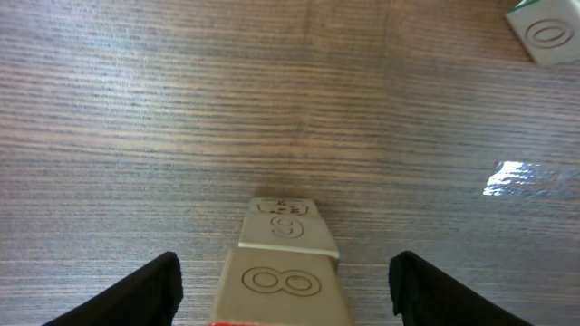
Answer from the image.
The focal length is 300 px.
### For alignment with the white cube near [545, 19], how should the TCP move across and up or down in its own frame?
10.5 centimetres right and 7.3 centimetres up.

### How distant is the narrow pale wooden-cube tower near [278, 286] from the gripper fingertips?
Roughly 2.9 centimetres.

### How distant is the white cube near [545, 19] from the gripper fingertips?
Roughly 14.2 centimetres.

